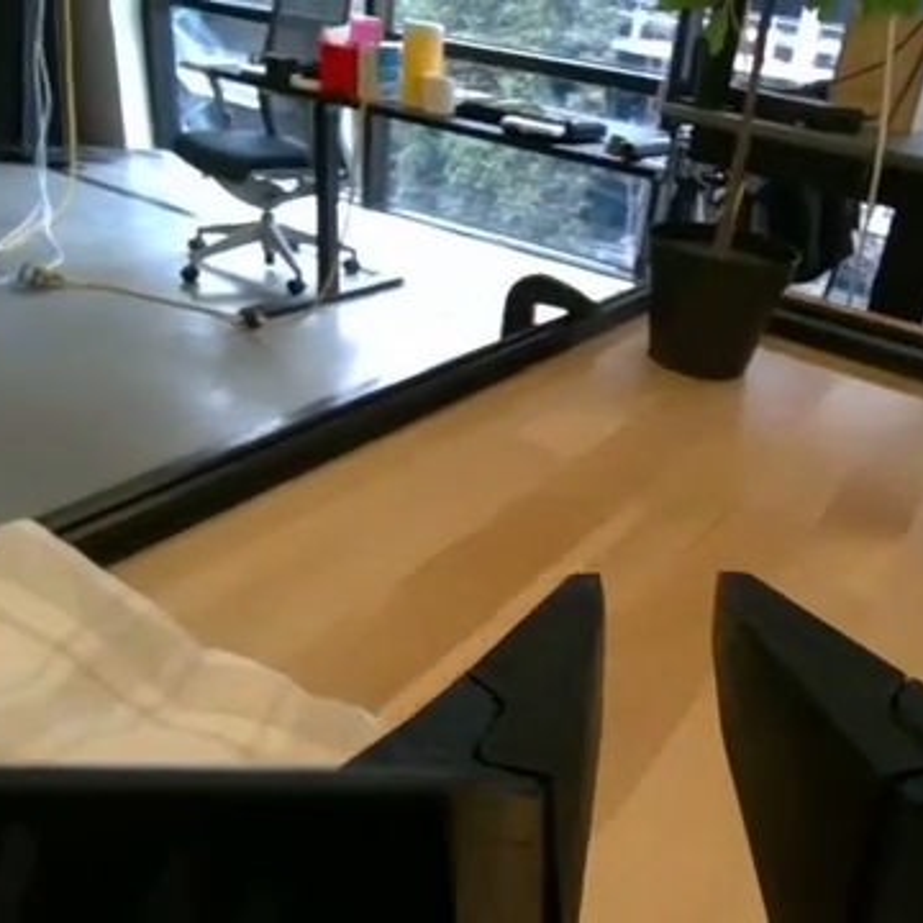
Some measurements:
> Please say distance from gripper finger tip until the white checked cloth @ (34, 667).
The gap is 22.8 centimeters.
